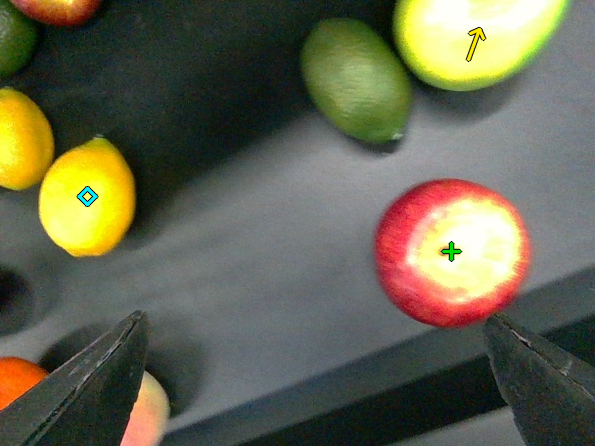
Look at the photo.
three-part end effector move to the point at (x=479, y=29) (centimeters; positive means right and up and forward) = +8.6, +6.4, +13.6
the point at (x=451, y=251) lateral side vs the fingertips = right
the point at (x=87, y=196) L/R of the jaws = left
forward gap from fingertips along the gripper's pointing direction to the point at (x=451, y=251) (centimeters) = 8.6
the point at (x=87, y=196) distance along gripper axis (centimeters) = 17.6
